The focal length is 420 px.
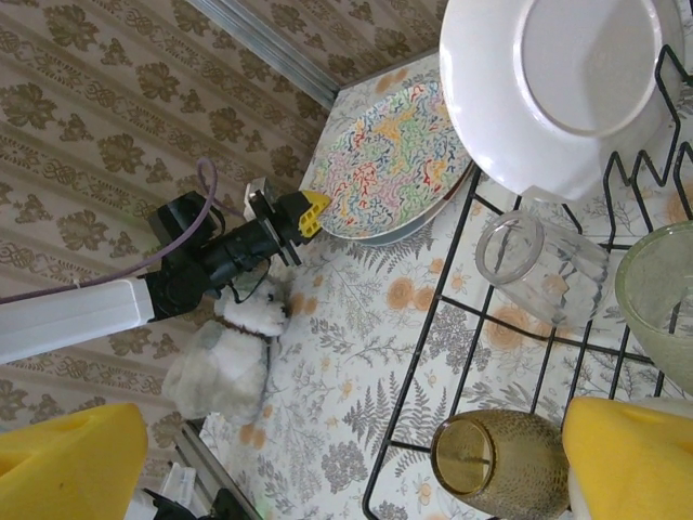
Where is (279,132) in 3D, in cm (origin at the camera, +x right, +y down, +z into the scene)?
(-14.3, -26.1, 86.8)

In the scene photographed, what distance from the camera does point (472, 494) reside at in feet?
0.818

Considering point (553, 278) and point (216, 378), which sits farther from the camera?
point (216, 378)

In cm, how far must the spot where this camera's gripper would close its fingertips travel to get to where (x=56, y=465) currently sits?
5.5

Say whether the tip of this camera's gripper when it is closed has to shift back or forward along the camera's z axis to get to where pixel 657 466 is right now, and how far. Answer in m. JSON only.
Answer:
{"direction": "back", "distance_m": 0.026}

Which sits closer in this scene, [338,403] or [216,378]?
[338,403]

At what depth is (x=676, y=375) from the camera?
0.204 metres

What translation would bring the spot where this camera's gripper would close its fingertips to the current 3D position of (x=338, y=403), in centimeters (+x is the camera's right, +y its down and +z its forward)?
(-1.5, 13.8, 41.8)

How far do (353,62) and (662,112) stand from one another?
0.620 m

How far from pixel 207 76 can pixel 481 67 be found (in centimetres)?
64.3

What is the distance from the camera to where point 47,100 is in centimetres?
63.4

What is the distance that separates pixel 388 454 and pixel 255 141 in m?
0.637

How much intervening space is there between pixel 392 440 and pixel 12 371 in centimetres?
58.8

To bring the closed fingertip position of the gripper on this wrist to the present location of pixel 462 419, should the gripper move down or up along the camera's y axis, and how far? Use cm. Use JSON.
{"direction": "down", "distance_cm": 6.8}

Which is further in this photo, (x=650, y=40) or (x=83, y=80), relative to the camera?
(x=83, y=80)

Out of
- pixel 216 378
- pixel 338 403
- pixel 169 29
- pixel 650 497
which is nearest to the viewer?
pixel 650 497

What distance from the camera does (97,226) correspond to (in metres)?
0.687

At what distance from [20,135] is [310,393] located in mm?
568

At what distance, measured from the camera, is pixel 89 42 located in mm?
660

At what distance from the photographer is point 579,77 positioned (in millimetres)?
282

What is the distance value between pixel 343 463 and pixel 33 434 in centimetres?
44.2

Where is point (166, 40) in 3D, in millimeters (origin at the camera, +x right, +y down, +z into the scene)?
(-318, -380, 726)

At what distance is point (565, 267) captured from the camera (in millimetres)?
284

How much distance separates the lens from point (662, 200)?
13.01 inches

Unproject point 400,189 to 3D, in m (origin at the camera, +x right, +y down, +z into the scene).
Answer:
(0.065, -0.091, 0.549)

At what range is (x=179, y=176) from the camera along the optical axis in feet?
2.491

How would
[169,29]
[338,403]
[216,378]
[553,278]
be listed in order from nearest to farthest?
1. [553,278]
2. [338,403]
3. [216,378]
4. [169,29]
